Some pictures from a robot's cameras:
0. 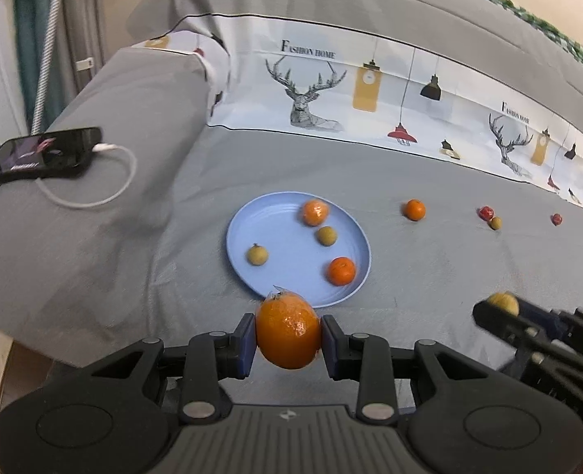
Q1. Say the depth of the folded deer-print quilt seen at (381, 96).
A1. About 67.6 cm

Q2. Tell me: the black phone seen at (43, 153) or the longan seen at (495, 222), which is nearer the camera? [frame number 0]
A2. The black phone

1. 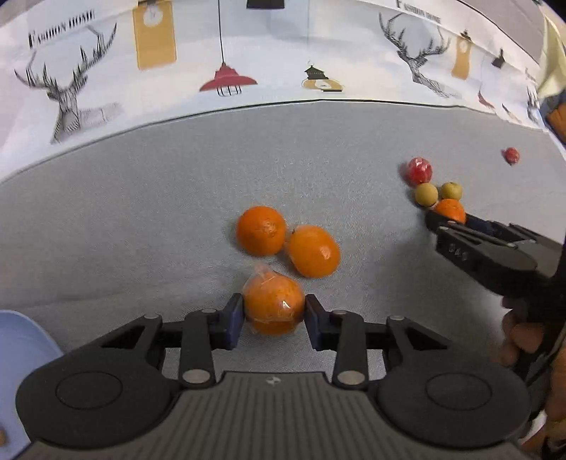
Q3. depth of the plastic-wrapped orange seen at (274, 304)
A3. About 12.9 cm

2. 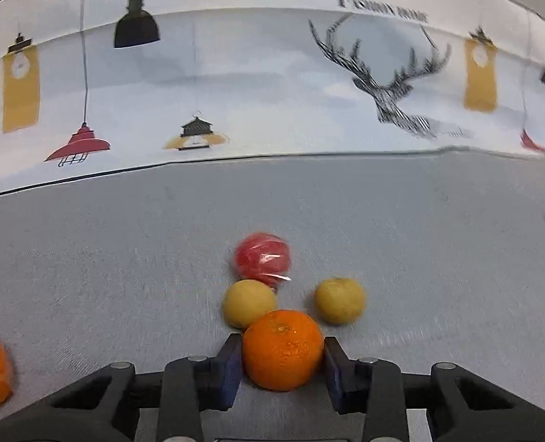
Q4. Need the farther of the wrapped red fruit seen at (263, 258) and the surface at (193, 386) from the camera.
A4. The wrapped red fruit seen at (263, 258)

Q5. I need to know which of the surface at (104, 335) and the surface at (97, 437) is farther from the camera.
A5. The surface at (104, 335)

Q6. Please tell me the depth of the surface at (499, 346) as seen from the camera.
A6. About 14.9 cm

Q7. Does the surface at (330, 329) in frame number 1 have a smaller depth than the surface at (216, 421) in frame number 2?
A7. Yes

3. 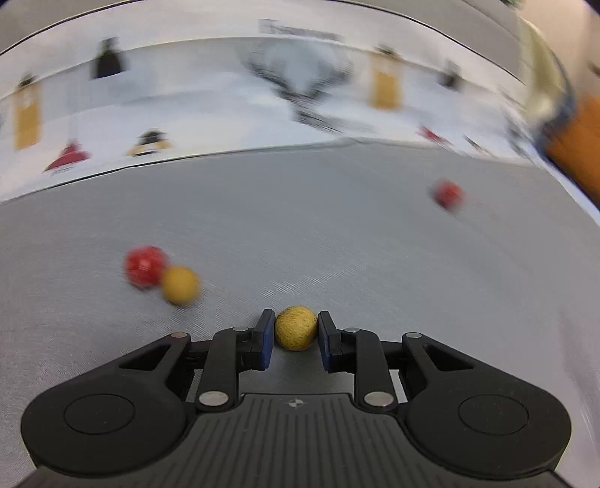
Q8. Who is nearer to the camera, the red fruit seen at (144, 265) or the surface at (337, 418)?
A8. The surface at (337, 418)

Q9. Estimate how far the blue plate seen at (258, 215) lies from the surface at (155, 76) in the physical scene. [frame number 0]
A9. About 28.1 cm

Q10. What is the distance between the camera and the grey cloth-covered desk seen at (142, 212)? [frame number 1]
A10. About 21.3 cm

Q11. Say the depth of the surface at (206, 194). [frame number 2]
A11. About 26.7 cm

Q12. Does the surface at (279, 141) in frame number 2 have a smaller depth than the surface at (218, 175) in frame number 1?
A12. No

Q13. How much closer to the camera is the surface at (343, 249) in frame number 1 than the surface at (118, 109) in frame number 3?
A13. 9.5 cm

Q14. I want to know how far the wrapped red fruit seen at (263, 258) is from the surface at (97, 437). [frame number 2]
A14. About 13.5 cm

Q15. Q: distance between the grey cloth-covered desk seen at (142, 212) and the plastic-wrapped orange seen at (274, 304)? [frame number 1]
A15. About 15.5 cm

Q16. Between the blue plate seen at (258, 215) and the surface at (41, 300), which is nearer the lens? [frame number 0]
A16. The surface at (41, 300)

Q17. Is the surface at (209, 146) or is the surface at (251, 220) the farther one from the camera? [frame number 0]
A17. The surface at (209, 146)

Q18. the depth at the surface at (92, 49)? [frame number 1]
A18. About 24.3 cm

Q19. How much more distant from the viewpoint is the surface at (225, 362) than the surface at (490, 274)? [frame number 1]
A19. About 4.0 cm

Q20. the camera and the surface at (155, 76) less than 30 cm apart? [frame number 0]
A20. No

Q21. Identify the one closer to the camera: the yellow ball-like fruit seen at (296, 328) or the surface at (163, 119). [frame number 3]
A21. The yellow ball-like fruit seen at (296, 328)

